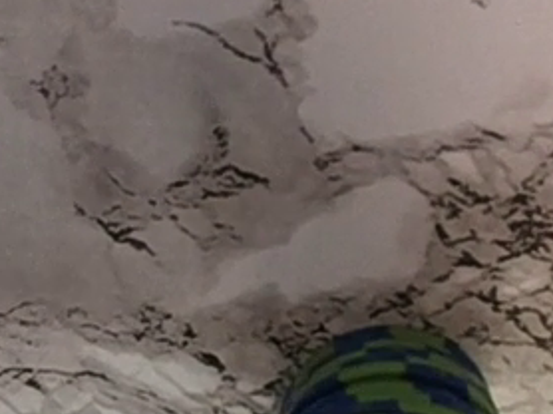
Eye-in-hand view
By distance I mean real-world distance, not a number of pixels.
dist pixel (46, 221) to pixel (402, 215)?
66 mm
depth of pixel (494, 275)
113 mm
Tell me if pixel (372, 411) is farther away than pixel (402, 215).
No
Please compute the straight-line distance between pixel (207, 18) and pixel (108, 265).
48 mm
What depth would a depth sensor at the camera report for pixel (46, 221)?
123 mm
